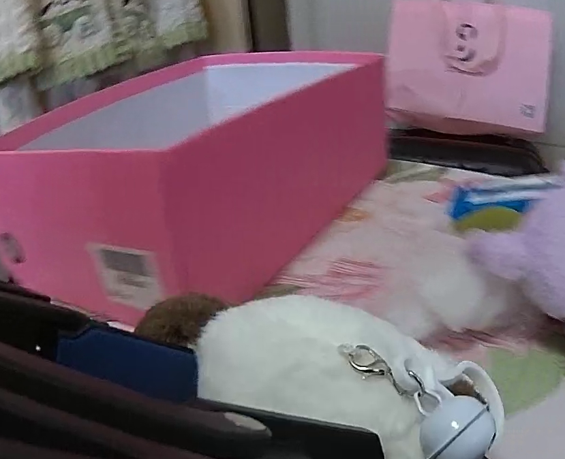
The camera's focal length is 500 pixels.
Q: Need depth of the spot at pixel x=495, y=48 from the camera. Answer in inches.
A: About 34.0 inches.
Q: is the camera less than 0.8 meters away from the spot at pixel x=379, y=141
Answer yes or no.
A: Yes.
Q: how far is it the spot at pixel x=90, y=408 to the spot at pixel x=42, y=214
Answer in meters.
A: About 0.253 meters.
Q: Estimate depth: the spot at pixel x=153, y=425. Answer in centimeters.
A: About 6.5 centimeters.
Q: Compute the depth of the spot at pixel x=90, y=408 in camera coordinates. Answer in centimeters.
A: About 6.2 centimeters.
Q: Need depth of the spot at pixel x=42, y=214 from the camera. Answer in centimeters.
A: About 28.3 centimeters.
